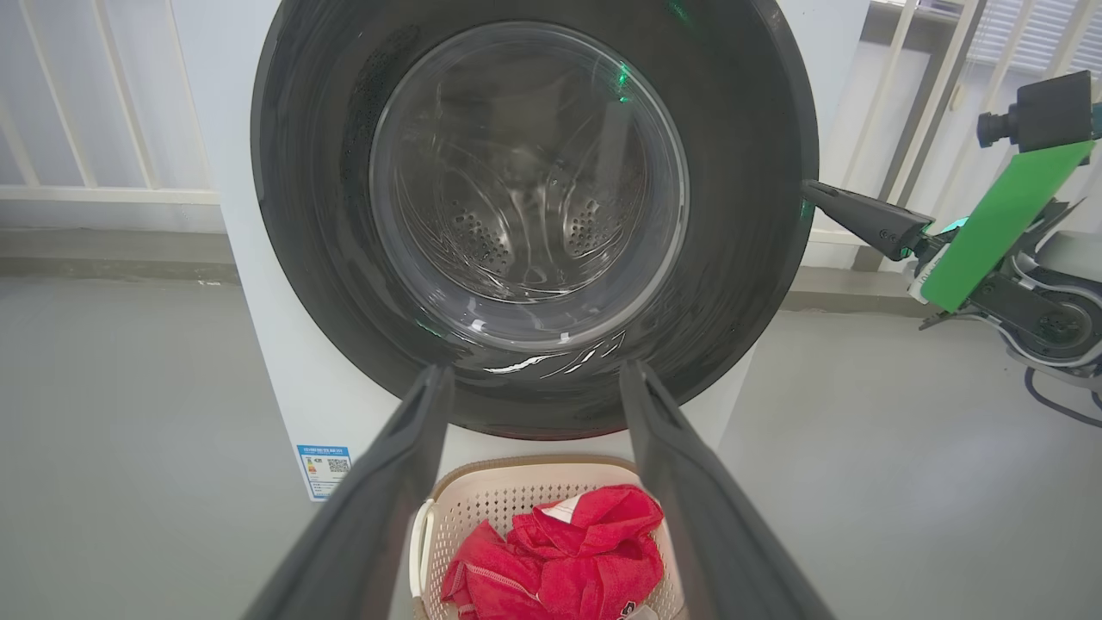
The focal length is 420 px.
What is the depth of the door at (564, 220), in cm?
37.8
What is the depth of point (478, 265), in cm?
49.9
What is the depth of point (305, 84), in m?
0.336
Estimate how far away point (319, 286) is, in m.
0.423
